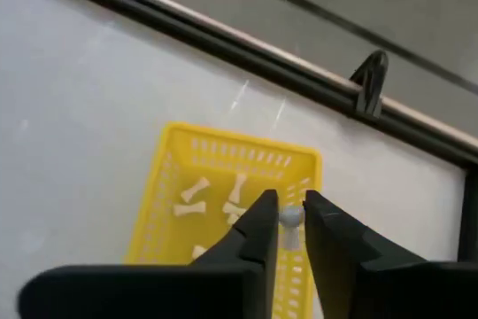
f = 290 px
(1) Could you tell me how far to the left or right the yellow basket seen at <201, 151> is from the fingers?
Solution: Left by 6.2 cm
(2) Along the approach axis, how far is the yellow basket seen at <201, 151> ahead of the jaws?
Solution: 11.1 cm
